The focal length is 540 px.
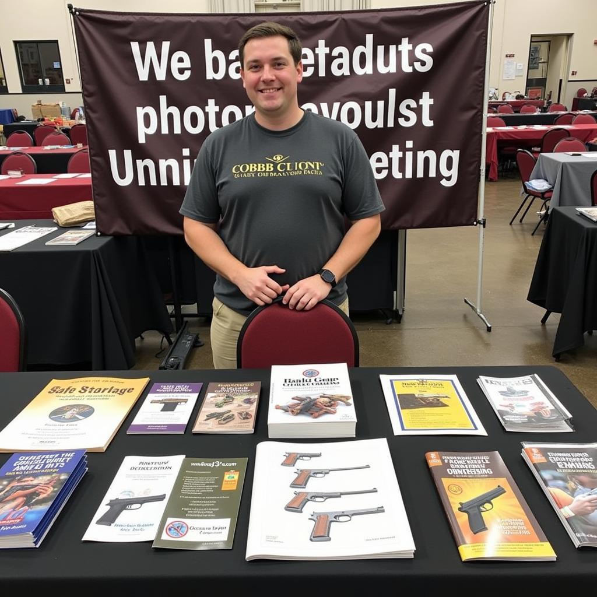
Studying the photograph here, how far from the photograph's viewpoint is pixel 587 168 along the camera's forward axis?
5113mm

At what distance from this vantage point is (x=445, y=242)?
17.9ft

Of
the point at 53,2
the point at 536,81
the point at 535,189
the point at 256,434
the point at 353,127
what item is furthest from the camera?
the point at 536,81

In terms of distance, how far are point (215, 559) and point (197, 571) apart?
0.03 m

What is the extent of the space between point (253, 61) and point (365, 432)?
1099mm

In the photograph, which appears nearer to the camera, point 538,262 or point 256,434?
point 256,434

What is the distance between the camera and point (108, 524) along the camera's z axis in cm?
90

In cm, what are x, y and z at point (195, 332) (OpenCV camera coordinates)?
(-68, 22, 355)

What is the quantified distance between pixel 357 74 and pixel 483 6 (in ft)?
2.40

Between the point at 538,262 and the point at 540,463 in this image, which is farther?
the point at 538,262

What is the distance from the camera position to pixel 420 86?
9.77 feet

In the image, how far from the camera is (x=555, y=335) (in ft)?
11.0

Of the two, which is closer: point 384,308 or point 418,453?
point 418,453

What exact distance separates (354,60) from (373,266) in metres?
1.27

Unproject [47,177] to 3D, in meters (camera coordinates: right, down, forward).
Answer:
(-2.20, -1.06, 4.71)

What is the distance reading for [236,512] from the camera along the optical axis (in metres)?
0.91

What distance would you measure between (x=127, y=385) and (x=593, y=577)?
1.08 meters

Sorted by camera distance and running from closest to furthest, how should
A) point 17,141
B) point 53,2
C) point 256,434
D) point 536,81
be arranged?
point 256,434 → point 17,141 → point 53,2 → point 536,81

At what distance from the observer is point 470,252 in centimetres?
511

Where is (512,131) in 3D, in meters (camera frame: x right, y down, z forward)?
(3.13, -2.45, 7.90)

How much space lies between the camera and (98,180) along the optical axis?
3.03 metres

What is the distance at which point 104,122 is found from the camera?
2941 mm

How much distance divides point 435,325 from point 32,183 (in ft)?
11.1
